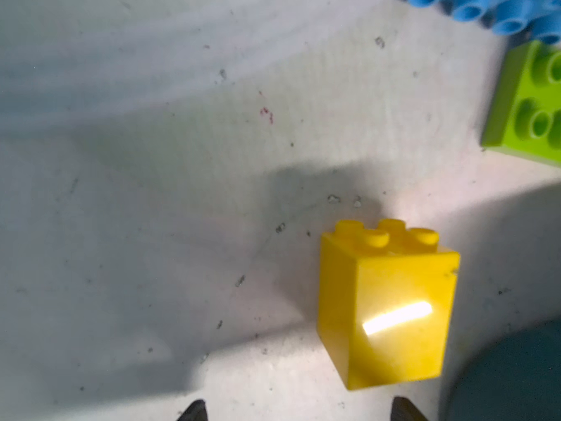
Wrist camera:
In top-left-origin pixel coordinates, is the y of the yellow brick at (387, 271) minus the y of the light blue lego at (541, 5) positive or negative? positive
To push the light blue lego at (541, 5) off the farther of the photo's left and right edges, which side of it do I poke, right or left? right
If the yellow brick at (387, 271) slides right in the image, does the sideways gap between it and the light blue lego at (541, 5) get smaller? yes
